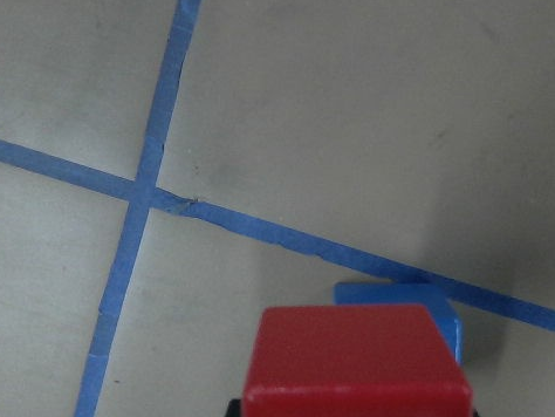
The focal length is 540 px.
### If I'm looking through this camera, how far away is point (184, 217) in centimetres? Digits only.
25.8

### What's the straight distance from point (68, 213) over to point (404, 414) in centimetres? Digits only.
19.6

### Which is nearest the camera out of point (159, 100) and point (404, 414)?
point (404, 414)

